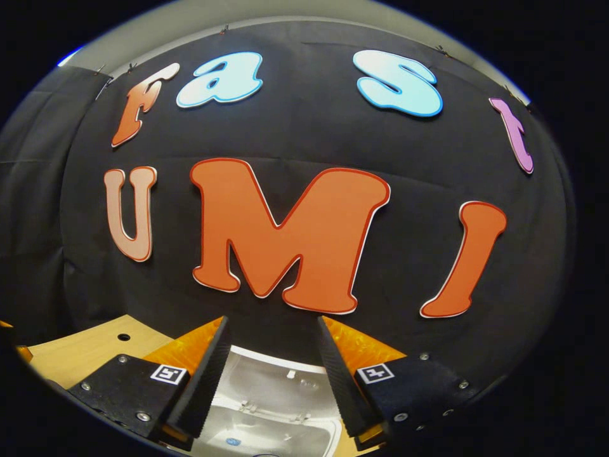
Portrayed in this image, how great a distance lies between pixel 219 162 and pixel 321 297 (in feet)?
1.105

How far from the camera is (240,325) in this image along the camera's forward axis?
0.404 meters

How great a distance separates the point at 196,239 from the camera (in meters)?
0.364

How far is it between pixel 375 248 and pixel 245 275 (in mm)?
241

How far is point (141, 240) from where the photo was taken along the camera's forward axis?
391 millimetres

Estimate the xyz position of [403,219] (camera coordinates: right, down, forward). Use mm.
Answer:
(171, -18, 320)

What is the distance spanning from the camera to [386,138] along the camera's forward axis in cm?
29.9

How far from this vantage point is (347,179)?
313mm

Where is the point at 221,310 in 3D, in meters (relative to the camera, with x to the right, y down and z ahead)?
(-0.183, 0.214, 0.399)

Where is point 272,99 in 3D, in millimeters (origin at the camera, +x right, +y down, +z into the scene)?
(-47, -272, 301)

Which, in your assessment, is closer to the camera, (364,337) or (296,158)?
(364,337)

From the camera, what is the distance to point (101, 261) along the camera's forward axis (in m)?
0.459

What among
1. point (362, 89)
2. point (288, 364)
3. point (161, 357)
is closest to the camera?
point (161, 357)

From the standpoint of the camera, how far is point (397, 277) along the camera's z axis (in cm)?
34.0

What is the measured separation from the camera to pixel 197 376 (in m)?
0.058

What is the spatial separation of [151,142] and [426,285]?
698 mm

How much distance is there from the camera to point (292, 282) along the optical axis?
13.89 inches

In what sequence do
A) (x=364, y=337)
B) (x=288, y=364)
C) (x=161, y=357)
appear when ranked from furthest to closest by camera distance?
(x=288, y=364) > (x=364, y=337) > (x=161, y=357)

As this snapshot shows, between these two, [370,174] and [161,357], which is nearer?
[161,357]

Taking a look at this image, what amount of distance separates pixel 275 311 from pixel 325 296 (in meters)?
0.112

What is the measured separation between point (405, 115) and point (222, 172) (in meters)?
0.361

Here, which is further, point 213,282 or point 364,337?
point 213,282

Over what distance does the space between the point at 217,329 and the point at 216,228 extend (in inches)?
10.53
